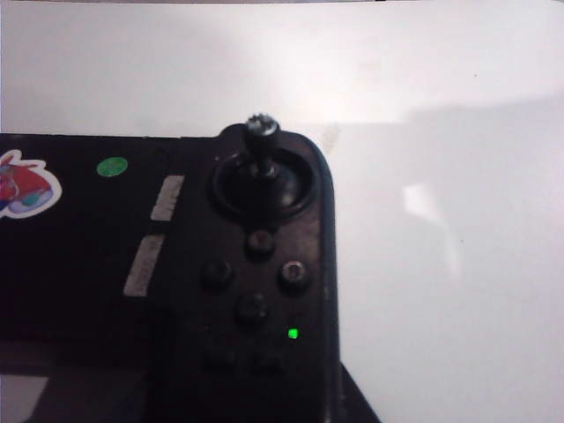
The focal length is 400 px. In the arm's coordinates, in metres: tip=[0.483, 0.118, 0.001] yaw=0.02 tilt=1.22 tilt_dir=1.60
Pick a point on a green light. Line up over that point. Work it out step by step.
Green light: pixel (293, 334)
Where the gripper would land: (249, 366)
Error right in the image: about 0.010 m
Error up in the image: about 0.002 m
Image right, in the arm's axes = (cos(yaw), sin(yaw)) = (cos(0.02), sin(0.02)) = (1.000, 0.020)
Image up, in the arm's axes = (-sin(yaw), cos(yaw)) = (-0.020, 1.000)
Move = error right * image right + error up * image up = 0.010 * (1.000, 0.020) + 0.002 * (-0.020, 1.000) = (0.010, 0.002) m
Goal = tip + move = (0.483, 0.118) + (0.010, 0.002) = (0.493, 0.120) m
Length of the move = sqrt(0.010^2 + 0.002^2) = 0.010 m
Lined up before moving (within 0.02 m)? 0.010 < 0.02, so yes
